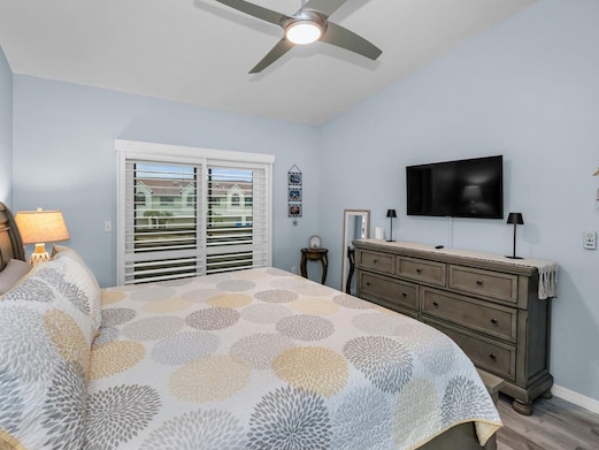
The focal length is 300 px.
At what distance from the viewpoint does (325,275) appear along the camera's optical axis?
4612mm

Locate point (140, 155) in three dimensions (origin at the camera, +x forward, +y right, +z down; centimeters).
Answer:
(327, -178, -77)

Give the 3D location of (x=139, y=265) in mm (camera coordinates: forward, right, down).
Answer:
(3313, -1824, 459)

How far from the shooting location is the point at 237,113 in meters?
3.99

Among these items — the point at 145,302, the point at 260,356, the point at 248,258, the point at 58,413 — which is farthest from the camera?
the point at 248,258

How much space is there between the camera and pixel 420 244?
3.33 meters

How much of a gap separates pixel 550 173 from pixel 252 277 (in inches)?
96.3

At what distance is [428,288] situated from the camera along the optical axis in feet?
9.31

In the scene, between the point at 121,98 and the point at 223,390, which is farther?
the point at 121,98

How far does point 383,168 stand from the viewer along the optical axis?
381 centimetres

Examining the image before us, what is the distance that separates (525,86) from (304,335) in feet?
8.80

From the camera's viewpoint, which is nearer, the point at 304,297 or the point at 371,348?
the point at 371,348

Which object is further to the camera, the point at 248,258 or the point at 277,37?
the point at 248,258

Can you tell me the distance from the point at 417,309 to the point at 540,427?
1.09 m

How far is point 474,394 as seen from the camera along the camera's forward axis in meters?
1.47

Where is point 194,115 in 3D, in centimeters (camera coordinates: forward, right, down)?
(365, -130, -134)

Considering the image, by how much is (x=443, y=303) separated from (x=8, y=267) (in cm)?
305

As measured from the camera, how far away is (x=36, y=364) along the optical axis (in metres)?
0.72

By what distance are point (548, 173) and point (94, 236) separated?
163 inches

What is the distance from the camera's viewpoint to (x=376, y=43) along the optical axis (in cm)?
289

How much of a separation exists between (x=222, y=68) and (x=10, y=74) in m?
1.91

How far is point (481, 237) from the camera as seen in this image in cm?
291

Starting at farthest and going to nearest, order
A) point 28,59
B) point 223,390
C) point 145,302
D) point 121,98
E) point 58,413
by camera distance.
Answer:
point 121,98 → point 28,59 → point 145,302 → point 223,390 → point 58,413
